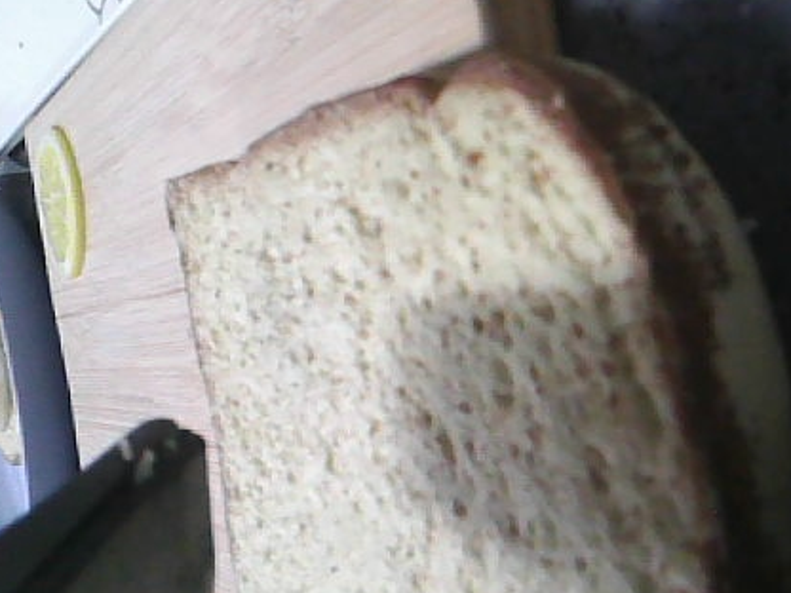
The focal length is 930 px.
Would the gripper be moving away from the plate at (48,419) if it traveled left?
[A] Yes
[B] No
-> [B] No
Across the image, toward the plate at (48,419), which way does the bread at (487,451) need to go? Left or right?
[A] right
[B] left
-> [B] left
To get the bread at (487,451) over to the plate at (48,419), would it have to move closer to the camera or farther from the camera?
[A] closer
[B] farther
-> [B] farther
